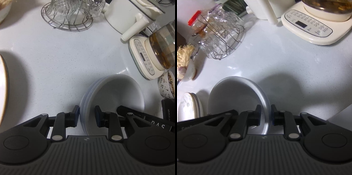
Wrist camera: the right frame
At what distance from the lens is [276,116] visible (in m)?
0.098

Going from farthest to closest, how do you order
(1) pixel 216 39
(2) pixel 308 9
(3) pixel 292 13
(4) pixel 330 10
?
(1) pixel 216 39, (3) pixel 292 13, (2) pixel 308 9, (4) pixel 330 10

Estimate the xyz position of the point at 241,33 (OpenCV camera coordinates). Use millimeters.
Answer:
(-82, -198, 318)

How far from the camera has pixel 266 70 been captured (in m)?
0.239

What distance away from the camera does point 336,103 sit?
0.156m

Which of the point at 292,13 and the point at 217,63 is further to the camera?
the point at 217,63

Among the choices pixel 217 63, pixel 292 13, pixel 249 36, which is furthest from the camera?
pixel 217 63

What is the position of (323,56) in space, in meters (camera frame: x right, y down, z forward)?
(0.134, -0.069, 0.189)

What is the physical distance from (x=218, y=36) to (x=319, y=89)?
12.41 inches

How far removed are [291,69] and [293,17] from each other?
148mm

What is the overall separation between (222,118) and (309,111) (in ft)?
0.515

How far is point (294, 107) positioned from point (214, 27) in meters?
0.311

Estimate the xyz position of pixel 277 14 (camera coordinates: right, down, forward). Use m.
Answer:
(0.041, -0.229, 0.249)

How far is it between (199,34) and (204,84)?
18.7cm

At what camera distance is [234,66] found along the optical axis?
0.948 ft

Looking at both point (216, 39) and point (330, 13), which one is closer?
point (330, 13)

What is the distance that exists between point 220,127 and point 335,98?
7.72 inches

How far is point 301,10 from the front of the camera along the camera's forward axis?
0.661 ft

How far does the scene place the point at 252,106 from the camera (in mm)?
182

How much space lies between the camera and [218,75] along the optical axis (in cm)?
30.8

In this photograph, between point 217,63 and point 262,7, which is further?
point 217,63

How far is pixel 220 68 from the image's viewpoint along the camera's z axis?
1.035 feet

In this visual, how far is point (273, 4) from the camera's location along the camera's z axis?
21.3 centimetres
